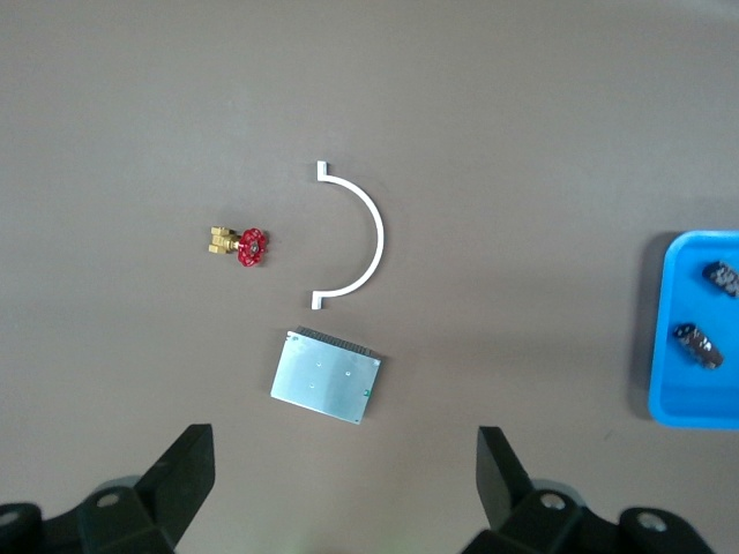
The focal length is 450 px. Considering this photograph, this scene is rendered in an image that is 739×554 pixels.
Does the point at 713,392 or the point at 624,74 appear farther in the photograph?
the point at 713,392

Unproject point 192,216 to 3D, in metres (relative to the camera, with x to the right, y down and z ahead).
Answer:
(-0.252, -0.091, 0.620)

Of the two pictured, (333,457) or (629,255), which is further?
(333,457)

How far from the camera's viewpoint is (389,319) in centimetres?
62.7

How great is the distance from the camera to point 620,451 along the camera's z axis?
25.10 inches

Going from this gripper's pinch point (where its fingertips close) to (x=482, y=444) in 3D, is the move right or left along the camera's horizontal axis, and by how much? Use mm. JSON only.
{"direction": "right", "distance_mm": 45}

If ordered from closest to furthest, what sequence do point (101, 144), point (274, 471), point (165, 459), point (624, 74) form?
point (165, 459) < point (624, 74) < point (101, 144) < point (274, 471)

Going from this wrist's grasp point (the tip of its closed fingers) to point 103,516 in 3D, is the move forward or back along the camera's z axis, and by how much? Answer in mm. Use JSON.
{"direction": "back", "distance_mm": 64}

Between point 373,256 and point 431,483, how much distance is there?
0.346m

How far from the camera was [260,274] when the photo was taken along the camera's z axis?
24.71 inches

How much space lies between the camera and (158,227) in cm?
62.5

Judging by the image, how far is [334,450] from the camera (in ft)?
2.168

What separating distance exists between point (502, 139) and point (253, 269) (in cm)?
38.0

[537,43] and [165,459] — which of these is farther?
[537,43]

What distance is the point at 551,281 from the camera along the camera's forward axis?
1.993ft

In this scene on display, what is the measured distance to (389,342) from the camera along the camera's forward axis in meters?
0.632

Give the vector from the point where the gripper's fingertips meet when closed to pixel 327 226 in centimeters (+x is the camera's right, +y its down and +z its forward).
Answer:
(-5.2, -13.8, 44.8)

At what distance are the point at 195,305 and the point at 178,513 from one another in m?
0.552

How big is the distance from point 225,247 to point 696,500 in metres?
0.759

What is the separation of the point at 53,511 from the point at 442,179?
784 millimetres

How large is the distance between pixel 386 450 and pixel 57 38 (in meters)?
0.727

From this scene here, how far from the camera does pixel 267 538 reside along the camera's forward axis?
688 millimetres

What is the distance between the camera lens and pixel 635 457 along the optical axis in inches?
25.11

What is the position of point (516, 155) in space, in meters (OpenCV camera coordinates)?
(0.188, -0.166, 0.585)

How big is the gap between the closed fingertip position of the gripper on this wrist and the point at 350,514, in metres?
0.588

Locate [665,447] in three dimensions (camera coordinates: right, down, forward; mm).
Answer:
(418, 236, 633)

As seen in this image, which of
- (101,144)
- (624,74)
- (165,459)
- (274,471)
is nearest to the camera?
(165,459)
